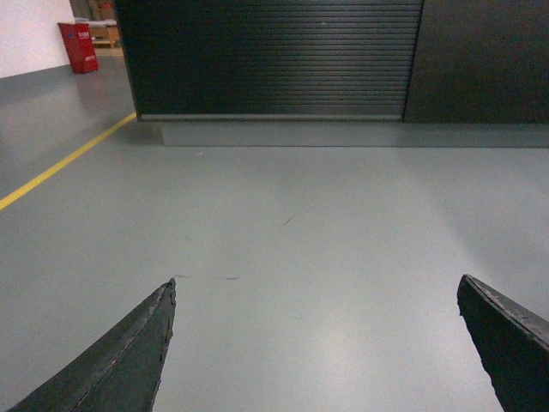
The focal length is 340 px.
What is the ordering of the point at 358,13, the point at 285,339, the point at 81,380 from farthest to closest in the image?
the point at 358,13, the point at 285,339, the point at 81,380

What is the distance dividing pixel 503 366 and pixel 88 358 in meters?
0.093

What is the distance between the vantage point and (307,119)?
1.680 m

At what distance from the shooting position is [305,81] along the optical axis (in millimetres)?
1587

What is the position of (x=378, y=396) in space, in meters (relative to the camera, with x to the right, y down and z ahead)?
(0.193, 0.365, 0.683)

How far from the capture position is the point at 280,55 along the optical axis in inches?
60.36

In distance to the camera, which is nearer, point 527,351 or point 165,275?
point 527,351

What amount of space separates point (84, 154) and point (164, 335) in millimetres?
2001

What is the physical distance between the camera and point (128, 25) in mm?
1498

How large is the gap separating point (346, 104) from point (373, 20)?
1.179 ft

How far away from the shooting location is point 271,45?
1.514 metres

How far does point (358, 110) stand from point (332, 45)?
31.4cm

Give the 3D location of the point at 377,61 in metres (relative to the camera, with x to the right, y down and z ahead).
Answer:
(0.429, -0.677, 1.536)

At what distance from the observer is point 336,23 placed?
1.465 metres

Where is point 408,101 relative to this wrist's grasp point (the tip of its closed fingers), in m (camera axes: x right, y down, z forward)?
(0.585, -0.543, 1.508)

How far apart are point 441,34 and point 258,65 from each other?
2.613 ft

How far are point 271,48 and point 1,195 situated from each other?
1294 mm

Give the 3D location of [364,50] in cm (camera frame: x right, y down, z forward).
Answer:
(36.7, -71.7, 151.5)

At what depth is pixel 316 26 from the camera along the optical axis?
1472mm

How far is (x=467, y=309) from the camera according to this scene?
97 mm

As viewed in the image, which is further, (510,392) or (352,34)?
(352,34)

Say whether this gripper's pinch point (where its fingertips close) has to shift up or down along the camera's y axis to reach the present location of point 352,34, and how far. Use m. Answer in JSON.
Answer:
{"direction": "up", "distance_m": 0.793}

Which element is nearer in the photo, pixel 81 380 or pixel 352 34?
pixel 81 380

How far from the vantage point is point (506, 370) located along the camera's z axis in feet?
0.262

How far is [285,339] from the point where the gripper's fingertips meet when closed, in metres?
0.749

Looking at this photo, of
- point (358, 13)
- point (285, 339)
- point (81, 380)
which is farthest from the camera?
point (358, 13)

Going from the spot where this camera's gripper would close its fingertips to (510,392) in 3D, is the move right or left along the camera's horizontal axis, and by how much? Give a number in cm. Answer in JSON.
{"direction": "right", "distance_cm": 4.4}
